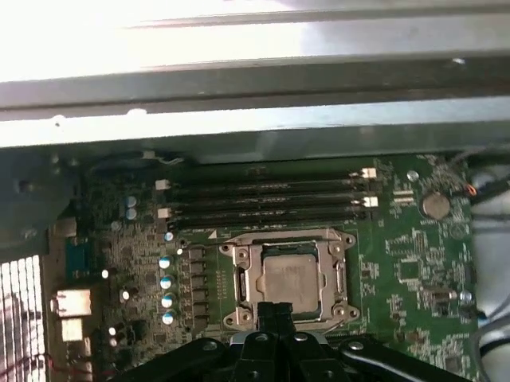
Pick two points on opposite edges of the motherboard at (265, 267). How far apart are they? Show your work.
Actual size ≈ 30.1 cm
Edge pixels: (68, 267), (472, 267)
Apparent size = 472 - 68 = 404 px
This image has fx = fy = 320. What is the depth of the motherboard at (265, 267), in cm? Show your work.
Depth = focal length · actual size / apparent size = 320 · 30.1 / 404 = 23.8 cm
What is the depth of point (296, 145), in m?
0.20
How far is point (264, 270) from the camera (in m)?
0.23
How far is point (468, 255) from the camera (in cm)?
24.1
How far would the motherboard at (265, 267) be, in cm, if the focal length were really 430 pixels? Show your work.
Depth = focal length · actual size / apparent size = 430 · 30.1 / 404 = 32.0 cm
